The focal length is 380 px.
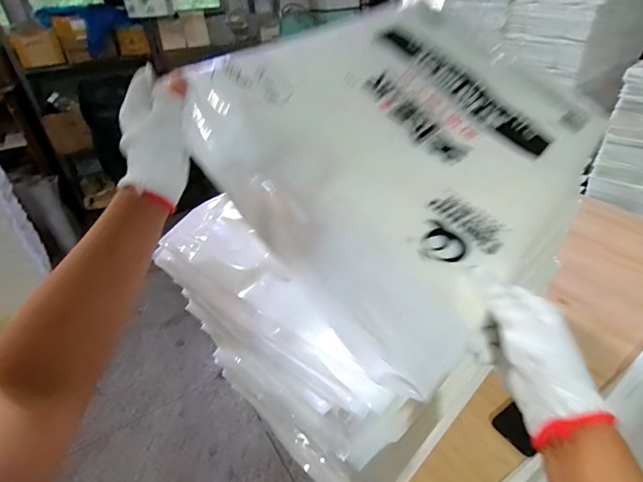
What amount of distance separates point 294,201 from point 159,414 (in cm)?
160.8

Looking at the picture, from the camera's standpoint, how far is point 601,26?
6.641 ft

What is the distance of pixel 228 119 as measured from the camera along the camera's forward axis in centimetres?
36.3

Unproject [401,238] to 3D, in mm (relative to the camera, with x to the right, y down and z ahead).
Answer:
(75, -2, 355)

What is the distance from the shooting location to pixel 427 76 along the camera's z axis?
0.51 metres

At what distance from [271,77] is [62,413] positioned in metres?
0.38

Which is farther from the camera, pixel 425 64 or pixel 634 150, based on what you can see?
pixel 634 150

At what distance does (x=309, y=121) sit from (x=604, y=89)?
8.641 feet

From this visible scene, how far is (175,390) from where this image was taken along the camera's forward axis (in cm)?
167.4

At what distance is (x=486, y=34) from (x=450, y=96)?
7.639ft

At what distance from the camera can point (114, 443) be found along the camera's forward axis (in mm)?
1513

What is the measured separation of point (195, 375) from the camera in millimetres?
1704

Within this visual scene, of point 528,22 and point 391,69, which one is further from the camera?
point 528,22

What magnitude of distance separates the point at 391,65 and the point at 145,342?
1800 mm

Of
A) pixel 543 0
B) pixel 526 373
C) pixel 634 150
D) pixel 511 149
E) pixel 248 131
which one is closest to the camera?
pixel 526 373

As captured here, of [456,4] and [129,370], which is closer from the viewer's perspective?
[129,370]

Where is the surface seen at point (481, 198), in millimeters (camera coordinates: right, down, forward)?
(174, -47, 414)

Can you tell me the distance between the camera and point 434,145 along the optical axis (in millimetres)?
453

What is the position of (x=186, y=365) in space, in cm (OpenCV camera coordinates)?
(-61.5, 56.7, 175.4)

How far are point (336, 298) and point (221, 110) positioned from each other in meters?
0.21

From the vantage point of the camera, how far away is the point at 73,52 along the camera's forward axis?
2210 mm

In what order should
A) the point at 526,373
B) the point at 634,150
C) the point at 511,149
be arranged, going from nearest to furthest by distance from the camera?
the point at 526,373 → the point at 511,149 → the point at 634,150

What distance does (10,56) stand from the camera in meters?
1.95
